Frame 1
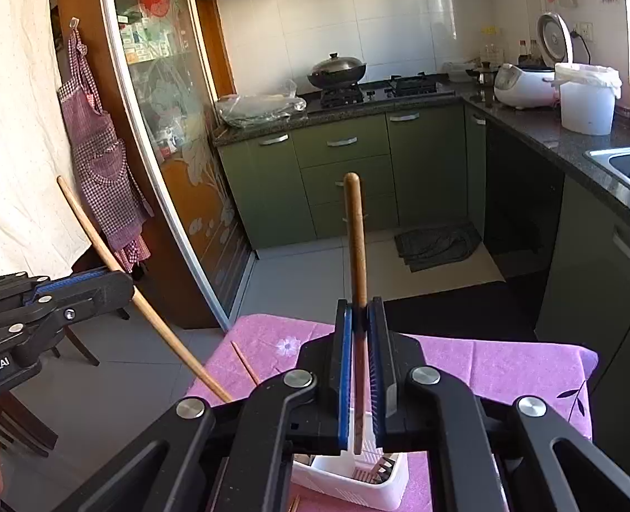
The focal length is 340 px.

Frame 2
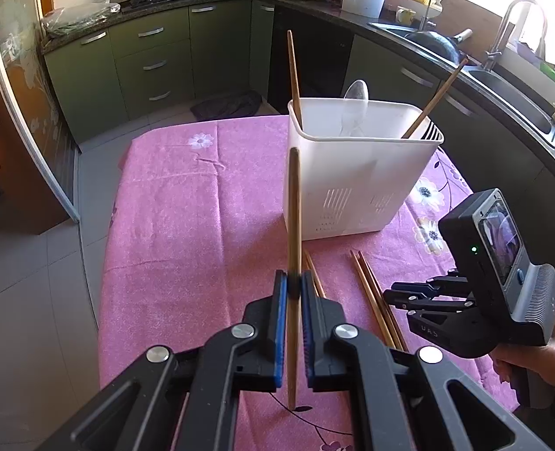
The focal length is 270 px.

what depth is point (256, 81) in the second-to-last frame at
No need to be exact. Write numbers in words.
one hundred ninety-five centimetres
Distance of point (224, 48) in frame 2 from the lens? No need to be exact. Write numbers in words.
one hundred forty-four centimetres
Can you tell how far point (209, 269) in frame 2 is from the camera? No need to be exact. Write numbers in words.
thirty centimetres
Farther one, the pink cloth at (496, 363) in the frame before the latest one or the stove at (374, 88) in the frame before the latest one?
the stove
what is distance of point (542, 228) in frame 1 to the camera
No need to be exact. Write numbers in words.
ninety-three centimetres
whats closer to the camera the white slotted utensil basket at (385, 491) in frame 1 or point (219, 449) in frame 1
point (219, 449) in frame 1
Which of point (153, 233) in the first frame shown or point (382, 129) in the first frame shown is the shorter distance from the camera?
point (153, 233) in the first frame shown
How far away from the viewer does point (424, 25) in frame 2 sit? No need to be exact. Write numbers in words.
eighty-six centimetres
